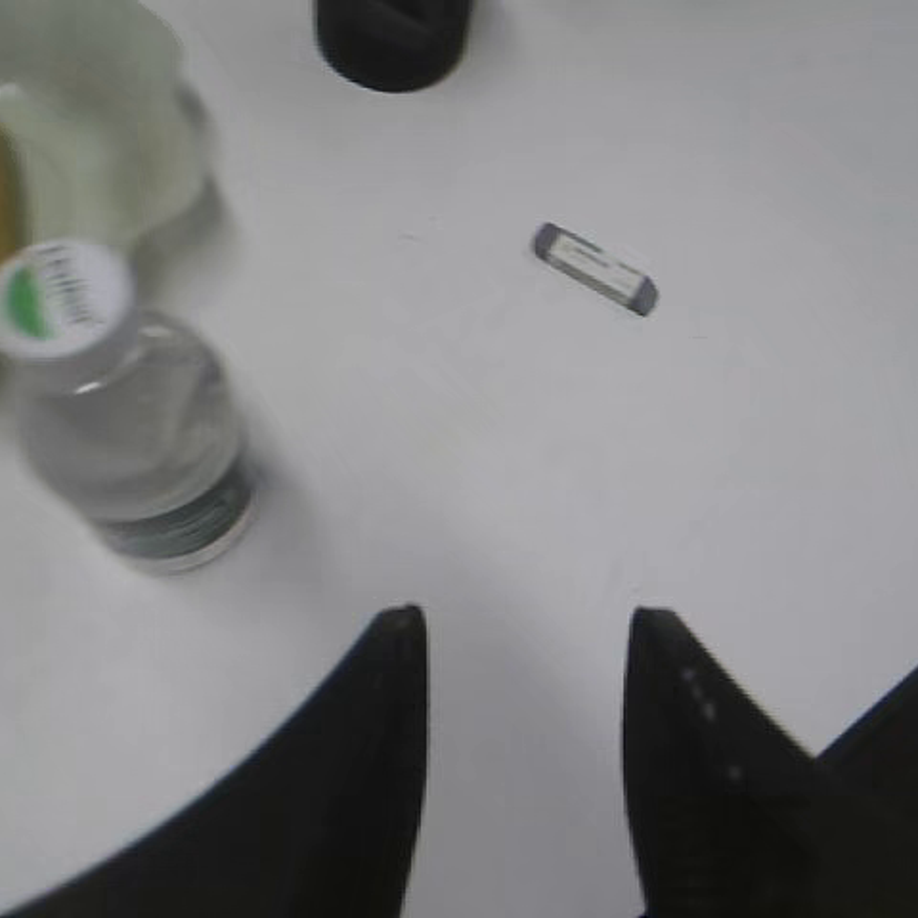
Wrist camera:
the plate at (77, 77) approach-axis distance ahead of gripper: 33.4 centimetres
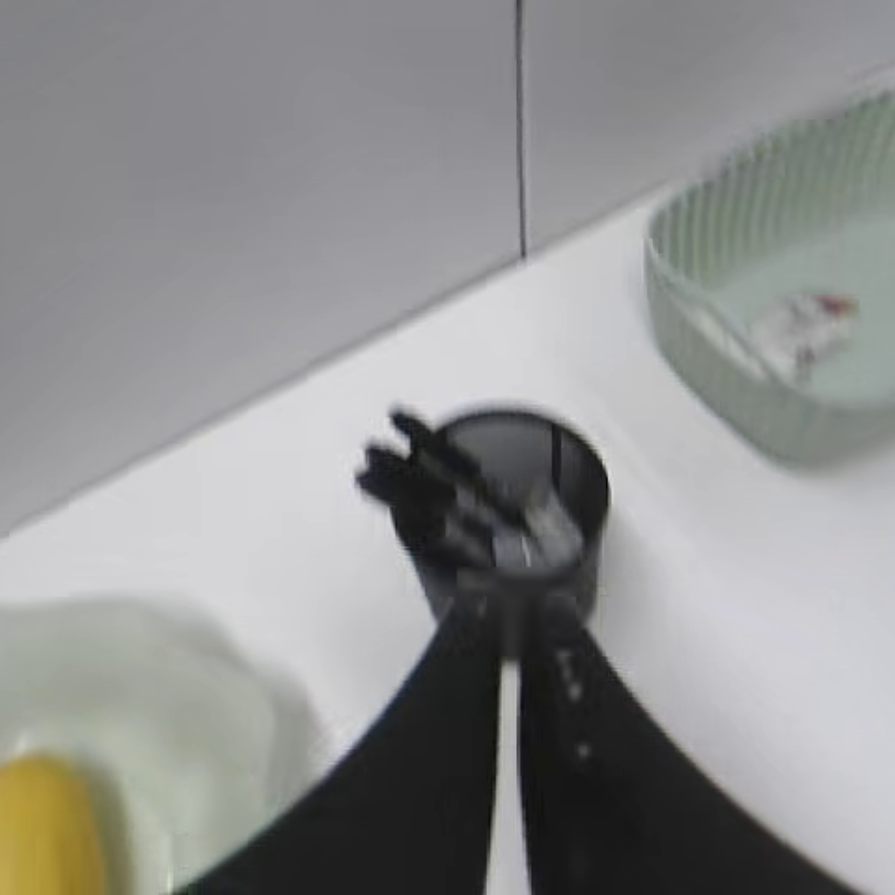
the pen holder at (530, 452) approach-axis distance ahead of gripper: 23.6 centimetres
